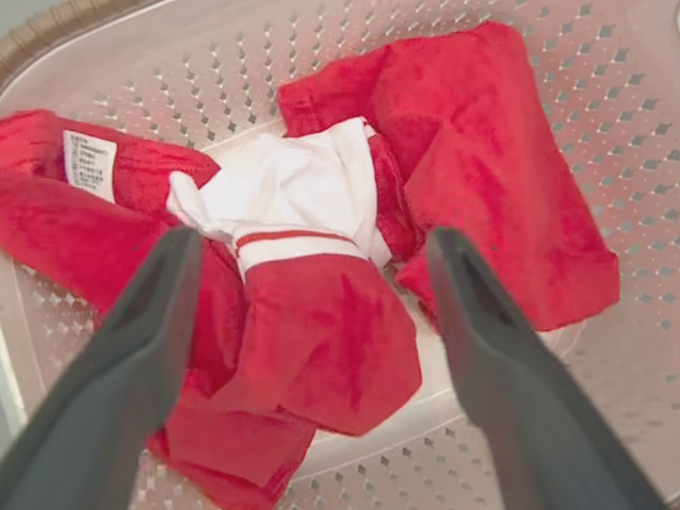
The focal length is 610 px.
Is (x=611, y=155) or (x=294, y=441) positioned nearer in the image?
(x=294, y=441)

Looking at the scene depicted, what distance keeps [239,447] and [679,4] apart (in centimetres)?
24.6

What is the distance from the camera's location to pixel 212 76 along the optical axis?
0.871 ft

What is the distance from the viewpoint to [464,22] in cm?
29.6

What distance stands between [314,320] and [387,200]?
0.262 feet

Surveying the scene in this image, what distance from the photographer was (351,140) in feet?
0.872

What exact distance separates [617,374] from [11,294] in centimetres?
25.4

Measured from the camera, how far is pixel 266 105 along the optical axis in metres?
0.309

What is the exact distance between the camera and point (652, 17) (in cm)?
24.0

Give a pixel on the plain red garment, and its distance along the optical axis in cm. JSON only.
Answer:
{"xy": [492, 171], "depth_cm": 23.8}

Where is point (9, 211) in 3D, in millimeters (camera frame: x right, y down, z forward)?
(-110, -14, 198)

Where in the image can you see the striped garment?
(299,270)

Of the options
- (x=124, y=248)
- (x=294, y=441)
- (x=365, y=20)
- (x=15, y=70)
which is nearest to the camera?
(x=15, y=70)

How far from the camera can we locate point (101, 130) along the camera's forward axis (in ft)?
0.800

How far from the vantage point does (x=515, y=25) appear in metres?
0.292

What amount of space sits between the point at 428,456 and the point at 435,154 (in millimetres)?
144

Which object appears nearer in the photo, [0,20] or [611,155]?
[611,155]

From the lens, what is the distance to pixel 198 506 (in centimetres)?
25.4

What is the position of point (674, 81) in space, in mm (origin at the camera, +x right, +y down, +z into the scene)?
(142, -73, 247)
